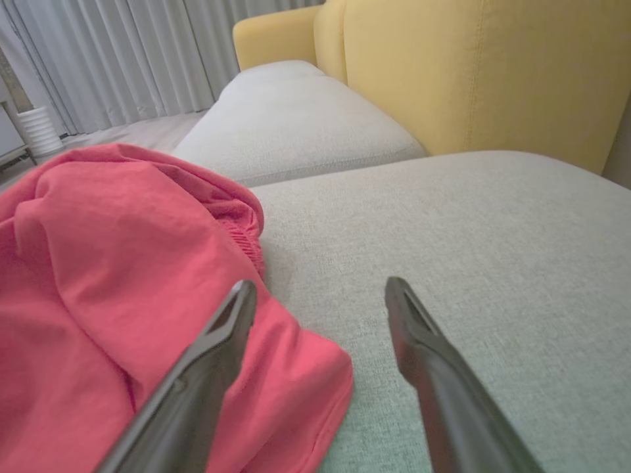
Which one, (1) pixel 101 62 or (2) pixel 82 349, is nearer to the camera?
(2) pixel 82 349

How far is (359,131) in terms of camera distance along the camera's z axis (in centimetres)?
66.1

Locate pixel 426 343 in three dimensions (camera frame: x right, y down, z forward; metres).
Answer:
(0.027, 0.026, 0.076)

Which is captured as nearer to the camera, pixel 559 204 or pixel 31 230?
pixel 31 230

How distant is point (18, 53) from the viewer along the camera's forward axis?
294.2 centimetres

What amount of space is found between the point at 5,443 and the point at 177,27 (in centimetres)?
382.3

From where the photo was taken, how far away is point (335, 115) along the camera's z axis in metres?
0.764

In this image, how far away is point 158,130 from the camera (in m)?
2.906

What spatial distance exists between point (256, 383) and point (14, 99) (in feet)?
12.321

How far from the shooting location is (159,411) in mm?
61

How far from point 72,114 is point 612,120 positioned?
4.283 meters

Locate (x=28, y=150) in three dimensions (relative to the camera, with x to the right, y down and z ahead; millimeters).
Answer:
(-2265, -680, 2545)

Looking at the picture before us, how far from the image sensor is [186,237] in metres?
0.177

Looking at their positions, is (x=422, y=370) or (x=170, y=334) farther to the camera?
(x=170, y=334)

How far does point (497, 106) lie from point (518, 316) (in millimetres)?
454

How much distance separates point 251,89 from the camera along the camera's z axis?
1339mm

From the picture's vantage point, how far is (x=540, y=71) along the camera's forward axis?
1.630 ft

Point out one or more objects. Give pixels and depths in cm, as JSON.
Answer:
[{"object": "yellow armchair", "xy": [486, 73], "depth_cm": 50.8}]
